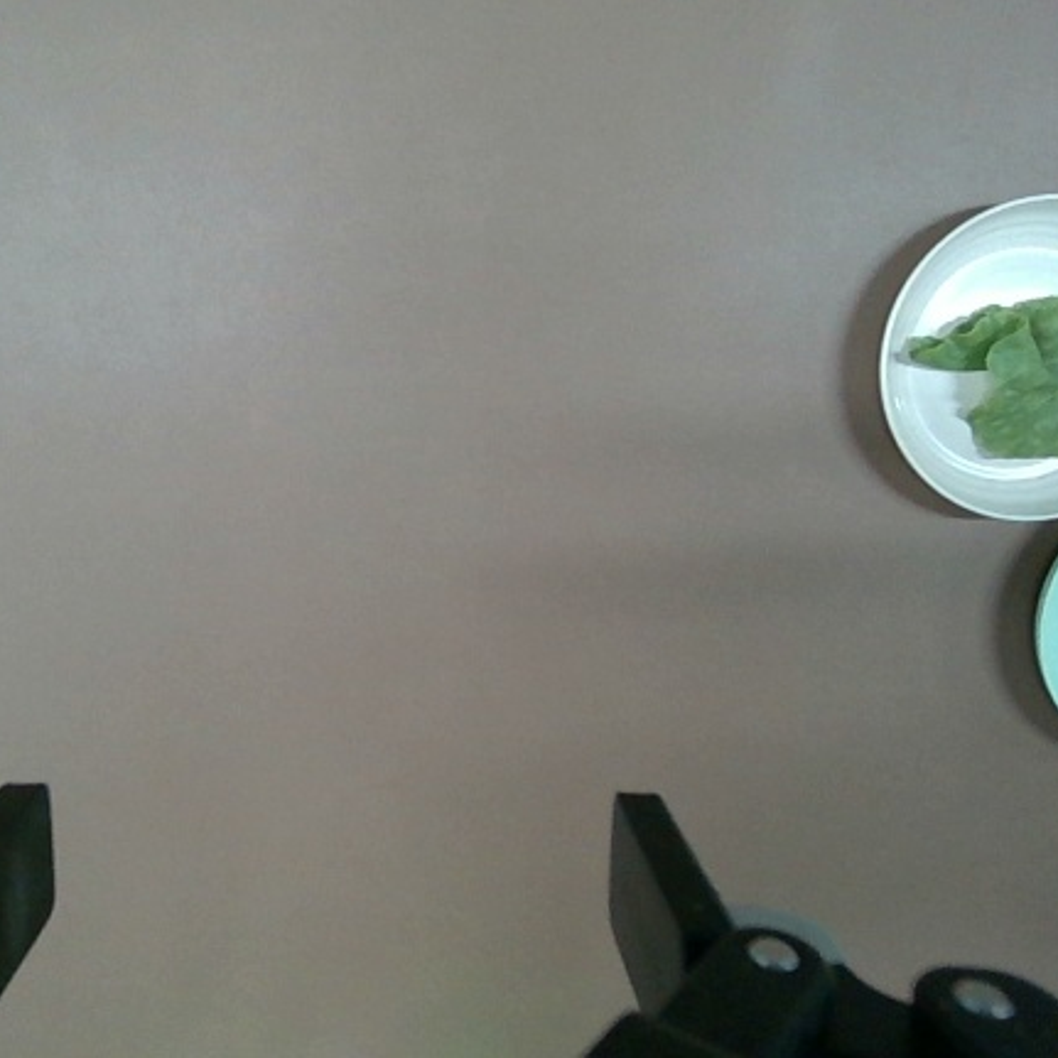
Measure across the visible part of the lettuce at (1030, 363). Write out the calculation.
Real size ~ 10.0 cm
Edges: (1021, 303), (1044, 458)
Apparent size = sqrt((1044 - 1021)**2 + (458 - 303)**2) = 157 px
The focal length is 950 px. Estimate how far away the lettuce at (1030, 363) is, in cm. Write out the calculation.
Depth = focal length * real size / apparent size = 950 * 10.0 / 157 = 60.5 cm
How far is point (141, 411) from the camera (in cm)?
61.6
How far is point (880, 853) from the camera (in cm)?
65.4
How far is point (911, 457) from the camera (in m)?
0.594
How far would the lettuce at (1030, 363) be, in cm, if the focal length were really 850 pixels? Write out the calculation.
Depth = focal length * real size / apparent size = 850 * 10.0 / 157 = 54.1 cm
